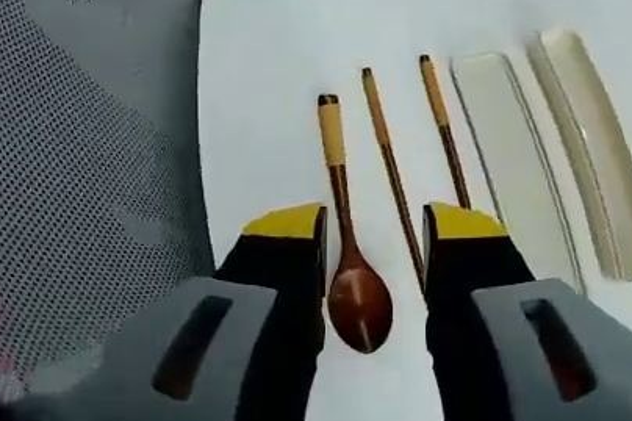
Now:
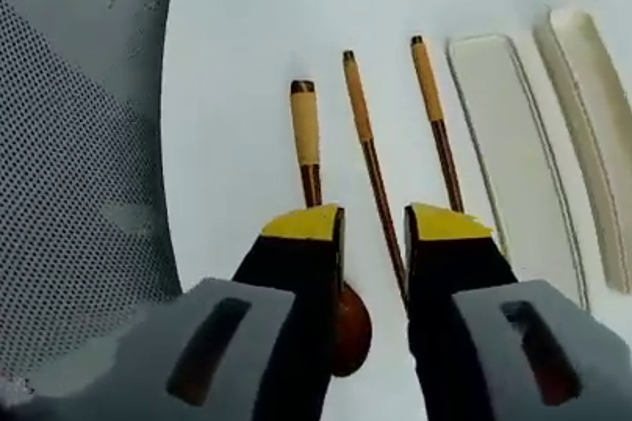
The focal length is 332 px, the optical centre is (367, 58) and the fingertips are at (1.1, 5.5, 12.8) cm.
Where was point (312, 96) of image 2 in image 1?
[336, 107]
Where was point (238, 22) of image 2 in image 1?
[265, 44]
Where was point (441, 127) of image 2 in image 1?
[448, 132]
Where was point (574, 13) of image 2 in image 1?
[564, 34]
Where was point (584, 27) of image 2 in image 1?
[573, 48]
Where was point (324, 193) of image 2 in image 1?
[350, 192]
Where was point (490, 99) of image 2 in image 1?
[490, 110]
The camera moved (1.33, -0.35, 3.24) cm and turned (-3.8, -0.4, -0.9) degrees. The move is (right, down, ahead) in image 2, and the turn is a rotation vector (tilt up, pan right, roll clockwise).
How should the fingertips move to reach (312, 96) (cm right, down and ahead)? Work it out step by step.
In image 1: (336, 107)
Lens distortion: small
Without the rotation = (336, 107) rotated by (3.8, 0.4, 0.9) degrees = (338, 84)
Parallax in x = 338 - 312 = 26 px
Pixels from centre = 338 - 367 = -29 px
Depth = (focal length × move right - pixels from centre × move ahead) / parallax = (332 × 1.33 - (-29) × 3.24) / 26 = (441.56 - (-93.96)) / 26 = 535.52 / 26 = 20.6 cm
Right of the camera = (x - centre x) × depth / focal length = (312 - 367) × 20.6 / 332 = -3.4 cm
Down from the camera = (y - centre y) × depth / focal length = (96 - 58) × 20.6 / 332 = 2.4 cm
Offset = (right, down, depth) - fingertips = (-3.4, 2.4, 20.6) - (1.1, 5.5, 12.8) = (-4.5, -3.1, 7.8) cm
Would closing now pinch that exact spot? no
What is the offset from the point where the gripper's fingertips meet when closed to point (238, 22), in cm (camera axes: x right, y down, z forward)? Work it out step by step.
In image 1: (265, 44)
Lens distortion: too large to triangulate
Depth ≈ 23.3 cm
Right of the camera ≈ -9.6 cm
Down from the camera ≈ -2.7 cm
Offset = (right, down, depth) - fingertips = (-9.6, -2.7, 23.3) - (1.1, 5.5, 12.8) = (-10.7, -8.2, 10.5) cm
Would closing now pinch that exact spot? no
